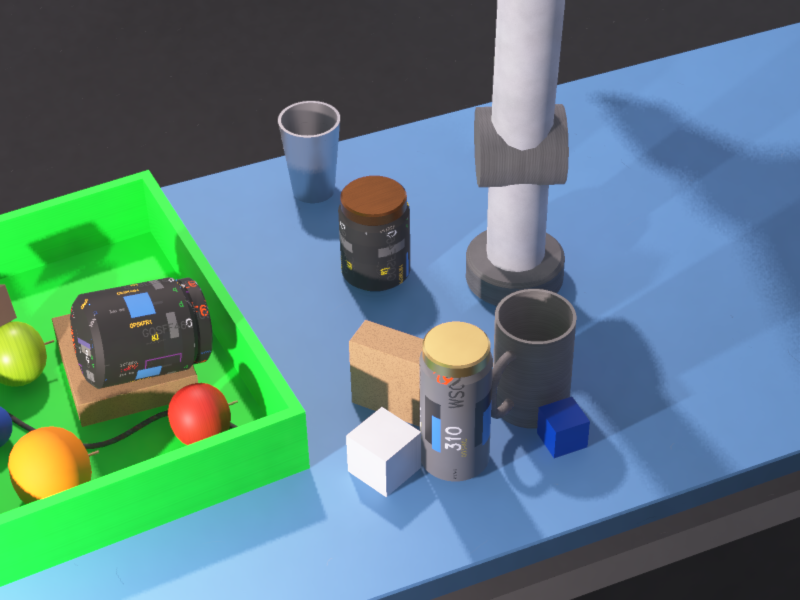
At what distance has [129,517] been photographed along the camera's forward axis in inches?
54.44

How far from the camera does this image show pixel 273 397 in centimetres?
145.0

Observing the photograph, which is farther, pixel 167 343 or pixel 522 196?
pixel 522 196

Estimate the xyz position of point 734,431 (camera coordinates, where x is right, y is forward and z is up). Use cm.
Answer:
(31.4, 148.3, -12.3)

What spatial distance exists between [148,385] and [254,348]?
0.11 m

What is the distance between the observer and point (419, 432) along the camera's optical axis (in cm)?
142.3

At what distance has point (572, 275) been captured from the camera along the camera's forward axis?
1.65m

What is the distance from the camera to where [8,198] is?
118.45 inches

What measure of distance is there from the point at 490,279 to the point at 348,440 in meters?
0.27

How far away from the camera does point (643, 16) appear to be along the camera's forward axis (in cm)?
345.3

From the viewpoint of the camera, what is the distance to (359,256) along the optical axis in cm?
160.1

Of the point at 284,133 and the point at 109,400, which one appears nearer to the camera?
the point at 109,400

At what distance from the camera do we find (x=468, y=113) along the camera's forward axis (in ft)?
6.13

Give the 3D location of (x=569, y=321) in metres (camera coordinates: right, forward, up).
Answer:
(0.157, 1.461, -0.020)

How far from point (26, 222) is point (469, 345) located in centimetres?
53.1

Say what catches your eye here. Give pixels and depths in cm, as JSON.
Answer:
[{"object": "jar", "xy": [140, 331], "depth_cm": 143.1}]

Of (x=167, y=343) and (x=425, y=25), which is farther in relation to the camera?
(x=425, y=25)

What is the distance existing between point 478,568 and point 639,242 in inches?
18.44
